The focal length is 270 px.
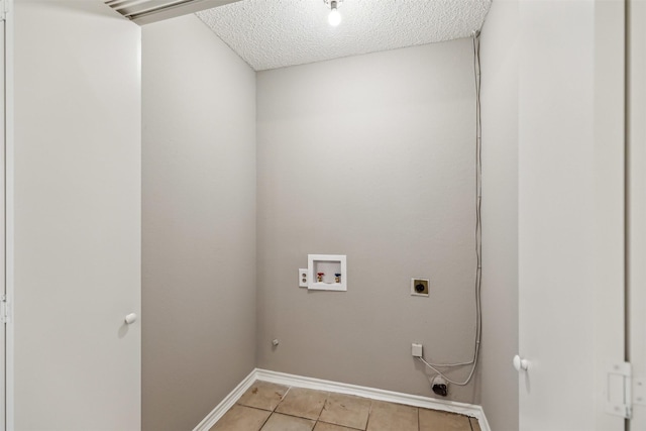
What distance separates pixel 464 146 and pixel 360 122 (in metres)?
0.77

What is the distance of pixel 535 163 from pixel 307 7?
157 cm

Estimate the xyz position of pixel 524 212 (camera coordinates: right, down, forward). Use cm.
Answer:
(64, -1, 86)

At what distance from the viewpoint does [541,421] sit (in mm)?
744

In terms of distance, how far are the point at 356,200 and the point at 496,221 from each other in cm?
93

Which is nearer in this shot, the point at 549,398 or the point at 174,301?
the point at 549,398

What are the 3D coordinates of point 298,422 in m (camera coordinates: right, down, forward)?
(-0.17, 1.38, 1.79)

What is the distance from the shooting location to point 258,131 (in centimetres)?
234

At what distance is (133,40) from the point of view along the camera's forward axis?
1.15 metres

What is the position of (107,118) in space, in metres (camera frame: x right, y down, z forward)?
(-0.82, -0.37, 1.03)

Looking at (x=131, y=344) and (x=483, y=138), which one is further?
(x=483, y=138)

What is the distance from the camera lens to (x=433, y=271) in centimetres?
196

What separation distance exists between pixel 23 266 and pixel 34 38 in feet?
2.24

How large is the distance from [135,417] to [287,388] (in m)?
1.26

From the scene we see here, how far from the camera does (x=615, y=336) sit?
50 centimetres

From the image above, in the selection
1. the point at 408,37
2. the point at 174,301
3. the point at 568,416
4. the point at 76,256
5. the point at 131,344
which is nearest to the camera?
the point at 568,416

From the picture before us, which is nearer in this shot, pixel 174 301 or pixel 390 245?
pixel 174 301

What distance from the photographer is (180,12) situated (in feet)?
3.45

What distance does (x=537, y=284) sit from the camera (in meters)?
0.77

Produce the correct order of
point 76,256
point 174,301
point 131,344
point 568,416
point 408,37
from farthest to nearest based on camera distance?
point 408,37 → point 174,301 → point 131,344 → point 76,256 → point 568,416

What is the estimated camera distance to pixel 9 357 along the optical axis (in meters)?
0.76

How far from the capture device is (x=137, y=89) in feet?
3.83

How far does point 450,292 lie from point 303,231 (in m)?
1.19
